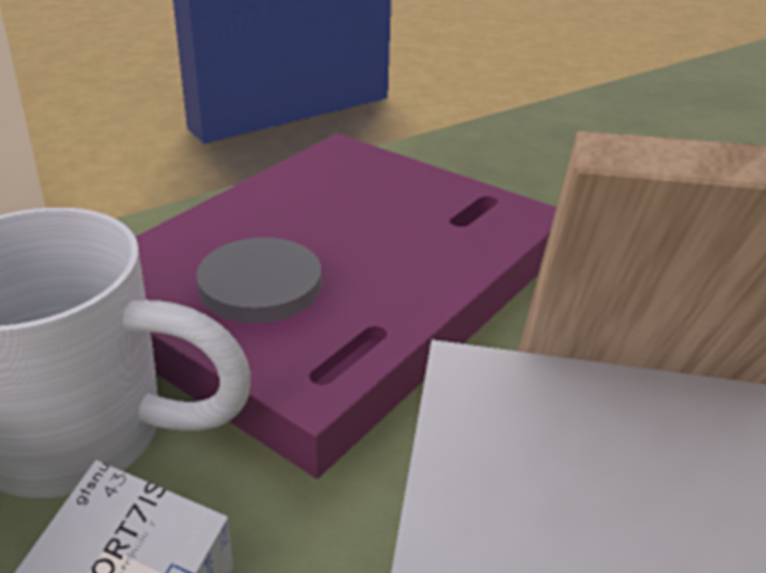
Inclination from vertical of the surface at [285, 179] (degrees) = 90 deg
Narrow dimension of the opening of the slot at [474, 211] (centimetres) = 1.0 cm
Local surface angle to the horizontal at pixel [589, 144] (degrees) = 30 deg
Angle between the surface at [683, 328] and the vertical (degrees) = 30 deg
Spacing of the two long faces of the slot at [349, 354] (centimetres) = 1.0 cm
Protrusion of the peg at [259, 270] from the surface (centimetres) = 0.8 cm
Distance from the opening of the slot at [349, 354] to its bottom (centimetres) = 0.7 cm
